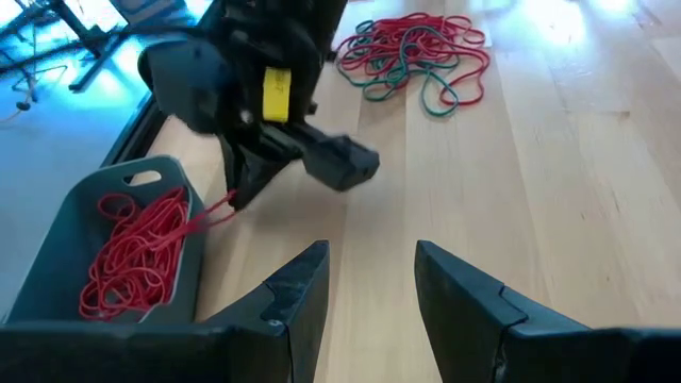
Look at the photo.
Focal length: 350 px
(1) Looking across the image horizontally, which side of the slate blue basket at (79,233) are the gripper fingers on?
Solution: right
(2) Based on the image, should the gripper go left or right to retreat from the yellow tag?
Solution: right
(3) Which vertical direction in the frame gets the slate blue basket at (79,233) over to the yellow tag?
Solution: up
